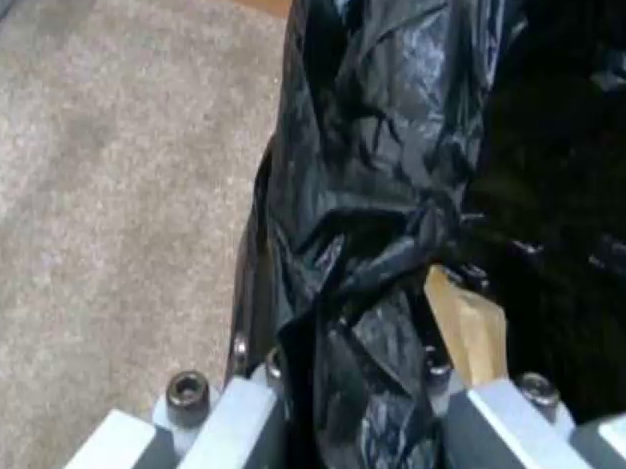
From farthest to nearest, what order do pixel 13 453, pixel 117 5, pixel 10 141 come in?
1. pixel 117 5
2. pixel 10 141
3. pixel 13 453

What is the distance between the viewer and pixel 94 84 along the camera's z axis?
0.516m

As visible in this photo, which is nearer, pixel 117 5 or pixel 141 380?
pixel 141 380

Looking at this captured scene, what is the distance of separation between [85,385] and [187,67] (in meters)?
0.291

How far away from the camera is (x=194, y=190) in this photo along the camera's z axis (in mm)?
471

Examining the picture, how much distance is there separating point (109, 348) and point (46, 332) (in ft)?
0.176

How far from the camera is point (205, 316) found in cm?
41.4

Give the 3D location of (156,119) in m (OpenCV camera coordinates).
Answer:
(-0.165, -0.091, 0.505)

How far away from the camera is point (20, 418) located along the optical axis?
353 mm

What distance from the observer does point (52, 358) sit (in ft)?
1.238

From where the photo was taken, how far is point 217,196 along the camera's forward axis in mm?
472

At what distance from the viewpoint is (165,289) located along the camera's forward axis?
420 mm

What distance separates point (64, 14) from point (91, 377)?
353 mm

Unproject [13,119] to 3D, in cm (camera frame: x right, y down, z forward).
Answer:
(-30.8, -8.9, 48.0)

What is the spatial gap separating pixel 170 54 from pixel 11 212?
21.7 centimetres

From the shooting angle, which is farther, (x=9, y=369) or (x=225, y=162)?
(x=225, y=162)

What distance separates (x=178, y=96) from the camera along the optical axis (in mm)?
524

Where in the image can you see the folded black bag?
[392,119]
